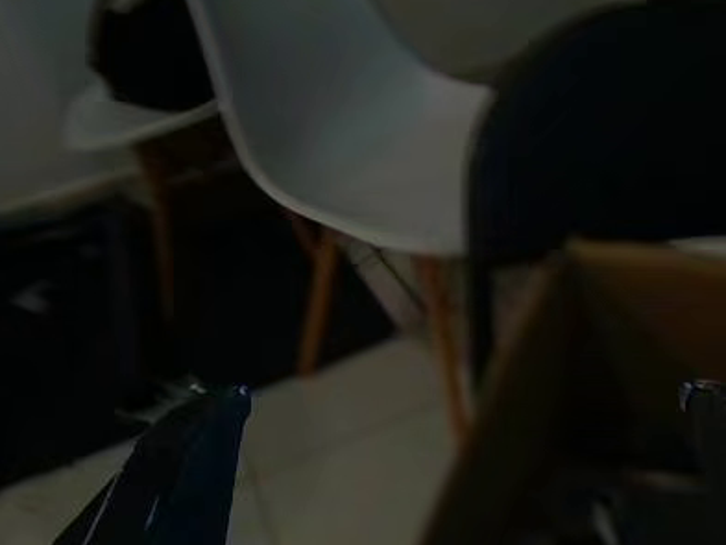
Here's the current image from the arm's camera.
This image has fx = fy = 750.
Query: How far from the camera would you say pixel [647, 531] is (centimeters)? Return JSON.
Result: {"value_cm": 36.6}
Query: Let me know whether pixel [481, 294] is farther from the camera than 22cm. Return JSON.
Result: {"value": true}
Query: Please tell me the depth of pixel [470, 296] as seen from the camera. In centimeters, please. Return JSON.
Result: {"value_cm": 54.4}
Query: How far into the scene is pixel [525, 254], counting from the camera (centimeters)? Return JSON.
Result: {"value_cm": 52.1}
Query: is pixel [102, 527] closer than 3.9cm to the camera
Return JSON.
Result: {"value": false}
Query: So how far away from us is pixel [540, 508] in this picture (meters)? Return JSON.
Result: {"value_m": 0.509}
